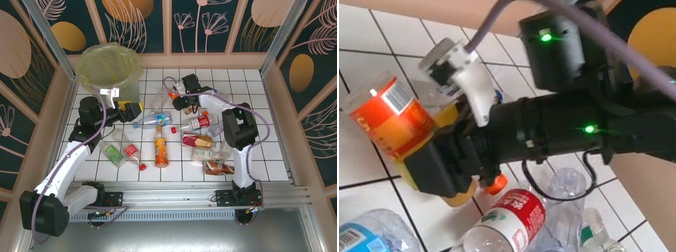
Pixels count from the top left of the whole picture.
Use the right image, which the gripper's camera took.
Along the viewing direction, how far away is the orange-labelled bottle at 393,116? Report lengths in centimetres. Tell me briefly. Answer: Looking through the camera, the orange-labelled bottle at 393,116 is about 35.2cm away.
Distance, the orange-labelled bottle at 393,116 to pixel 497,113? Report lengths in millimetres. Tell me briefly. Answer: Measured point to point, the orange-labelled bottle at 393,116 and pixel 497,113 are 93mm apart.
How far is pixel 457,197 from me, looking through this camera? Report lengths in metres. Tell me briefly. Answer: From the lens, pixel 457,197 is about 0.380m away.
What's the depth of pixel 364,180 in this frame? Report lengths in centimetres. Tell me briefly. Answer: In camera coordinates, pixel 364,180 has a depth of 41.8cm.
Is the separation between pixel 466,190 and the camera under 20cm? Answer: no
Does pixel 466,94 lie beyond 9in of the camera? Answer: yes
